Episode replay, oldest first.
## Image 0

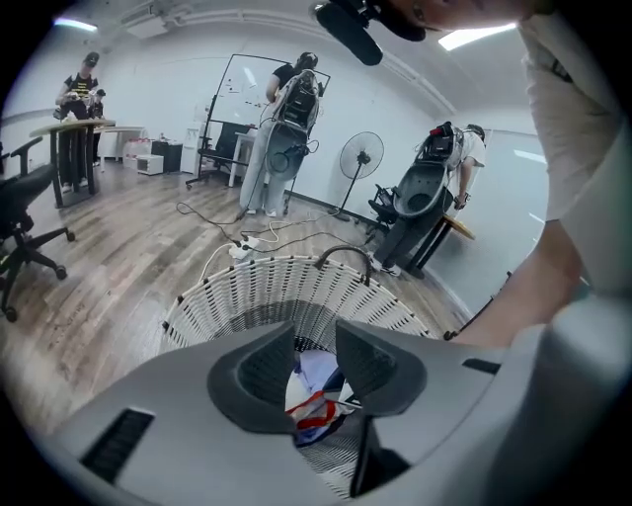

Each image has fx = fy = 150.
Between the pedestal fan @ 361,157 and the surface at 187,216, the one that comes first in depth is the surface at 187,216.
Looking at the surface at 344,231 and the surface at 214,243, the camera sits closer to the surface at 214,243.
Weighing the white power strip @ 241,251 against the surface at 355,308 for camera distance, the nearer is the surface at 355,308.
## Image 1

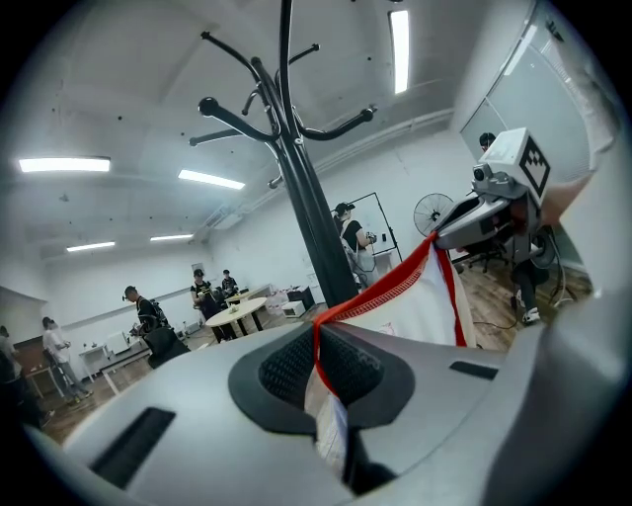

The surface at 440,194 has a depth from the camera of 214.0 cm.
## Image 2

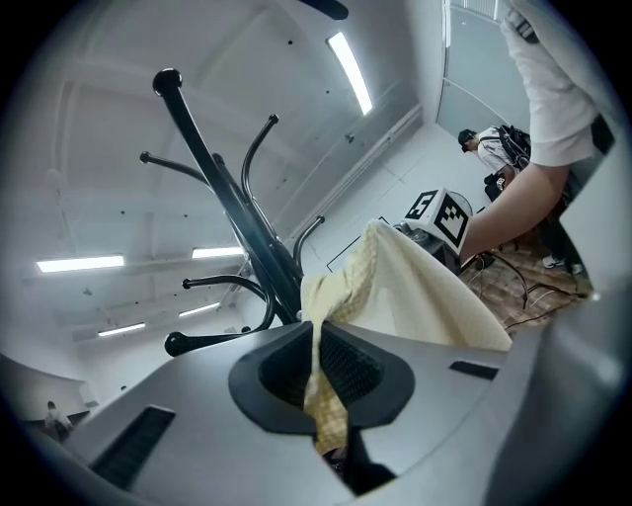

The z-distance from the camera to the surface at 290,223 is 371.3 cm.
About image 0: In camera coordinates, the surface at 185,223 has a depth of 86.0 cm.
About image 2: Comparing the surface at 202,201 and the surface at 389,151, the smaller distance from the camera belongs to the surface at 202,201.
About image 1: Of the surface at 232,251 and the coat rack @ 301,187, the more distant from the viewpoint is the surface at 232,251.
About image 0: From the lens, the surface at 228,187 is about 184.1 cm away.
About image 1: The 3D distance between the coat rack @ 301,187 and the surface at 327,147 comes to 355.9 cm.
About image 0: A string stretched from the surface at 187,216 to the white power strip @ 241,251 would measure 62.5 cm.
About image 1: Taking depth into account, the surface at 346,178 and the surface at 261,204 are 205.0 cm apart.
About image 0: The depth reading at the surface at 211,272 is 65.5 cm.
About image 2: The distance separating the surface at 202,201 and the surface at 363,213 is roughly 305.8 cm.
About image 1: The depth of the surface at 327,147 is 294.6 cm.
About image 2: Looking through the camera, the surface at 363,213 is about 300.2 cm away.
